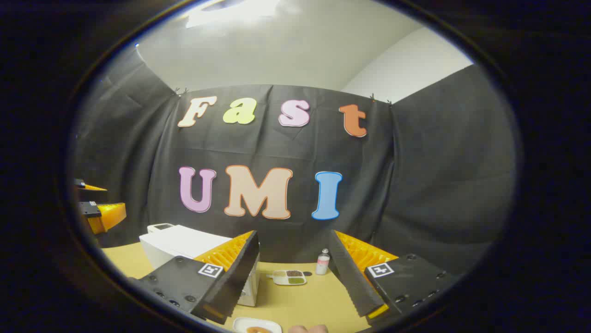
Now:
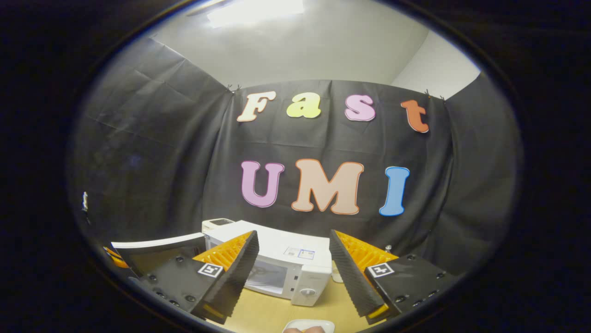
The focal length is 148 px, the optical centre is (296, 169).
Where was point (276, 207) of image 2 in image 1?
[212, 213]
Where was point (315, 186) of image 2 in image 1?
[245, 192]
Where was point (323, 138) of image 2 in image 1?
[254, 145]
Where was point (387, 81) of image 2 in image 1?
[336, 85]
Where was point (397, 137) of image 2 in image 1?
[329, 142]
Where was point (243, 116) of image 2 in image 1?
[183, 121]
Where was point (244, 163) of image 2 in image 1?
[181, 170]
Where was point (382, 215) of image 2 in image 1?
[315, 219]
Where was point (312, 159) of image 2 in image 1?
[241, 166]
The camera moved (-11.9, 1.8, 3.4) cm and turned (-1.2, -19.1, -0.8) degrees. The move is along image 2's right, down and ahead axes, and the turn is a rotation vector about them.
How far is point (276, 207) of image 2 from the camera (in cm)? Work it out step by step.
Match in image 1: (212, 213)
Lens distortion: too large to triangulate
Depth by eye ≈ 82.8 cm
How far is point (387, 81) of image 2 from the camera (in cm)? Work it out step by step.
Match in image 1: (336, 85)
Lens distortion: too large to triangulate
Depth by eye ≈ 161.4 cm
